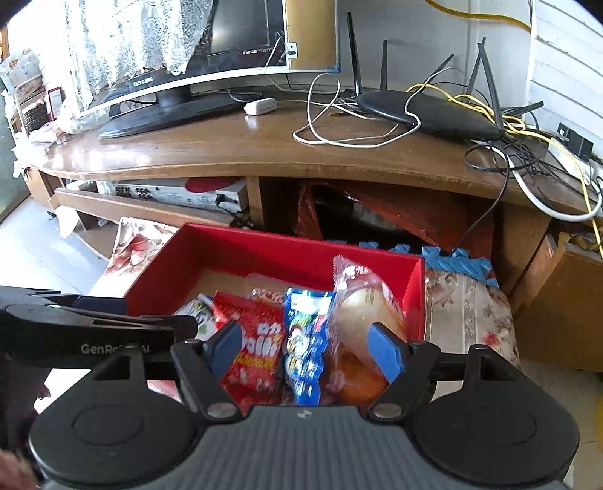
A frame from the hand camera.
**Question:** Between the pale bun at (368, 313) and point (357, 170), which is nearer the lens?
**Answer:** I'd say the pale bun at (368, 313).

**Question:** If I'm looking through this camera, how far away is point (527, 284)?
**Answer:** Maybe 329 mm.

**Question:** i need the depth for point (402, 201)
**Answer:** 377 mm or so.

**Question:** Is point (241, 250) nearer to the point the photo was taken from than point (149, 180)? (Y/N)
**Answer:** Y

